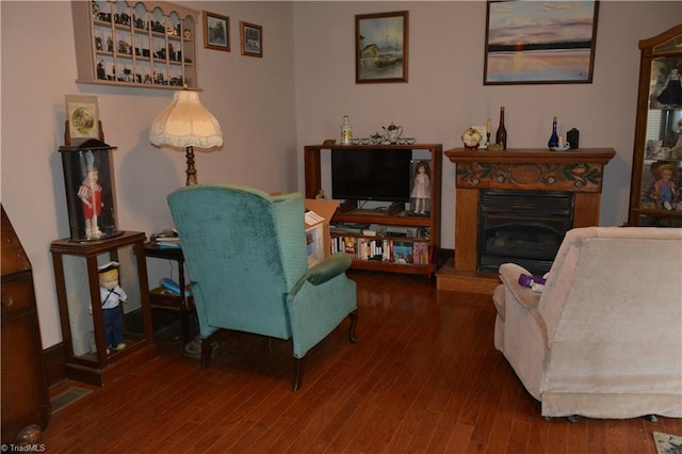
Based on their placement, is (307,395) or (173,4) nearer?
(307,395)

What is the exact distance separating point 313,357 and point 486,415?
1122 millimetres

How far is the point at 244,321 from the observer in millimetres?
3086

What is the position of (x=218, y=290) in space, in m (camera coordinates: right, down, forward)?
(-0.66, 0.35, 3.08)

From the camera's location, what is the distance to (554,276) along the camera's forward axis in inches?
101

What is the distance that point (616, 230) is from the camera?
2.38 meters

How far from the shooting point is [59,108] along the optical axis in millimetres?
3117

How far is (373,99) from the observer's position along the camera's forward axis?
5.43 metres

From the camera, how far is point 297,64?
5660 mm

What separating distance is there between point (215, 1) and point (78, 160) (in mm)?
2003

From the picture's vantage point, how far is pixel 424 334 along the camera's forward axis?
12.5 ft

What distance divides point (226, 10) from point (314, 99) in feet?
4.55

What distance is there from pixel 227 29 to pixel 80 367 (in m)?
2.80

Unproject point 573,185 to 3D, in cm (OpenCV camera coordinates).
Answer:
(181, -32, 438)

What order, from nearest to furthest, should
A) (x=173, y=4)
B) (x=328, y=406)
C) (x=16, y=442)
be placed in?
(x=16, y=442), (x=328, y=406), (x=173, y=4)

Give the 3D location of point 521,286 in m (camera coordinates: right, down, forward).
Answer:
(0.95, 0.31, 2.96)

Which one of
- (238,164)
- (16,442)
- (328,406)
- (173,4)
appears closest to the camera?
(16,442)

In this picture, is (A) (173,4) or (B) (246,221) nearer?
(B) (246,221)

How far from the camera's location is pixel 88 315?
3225 mm

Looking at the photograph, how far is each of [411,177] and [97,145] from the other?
9.37 ft

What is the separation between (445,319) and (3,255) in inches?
111

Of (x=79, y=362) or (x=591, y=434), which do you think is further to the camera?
(x=79, y=362)

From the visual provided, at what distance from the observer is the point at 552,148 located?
4.55 m
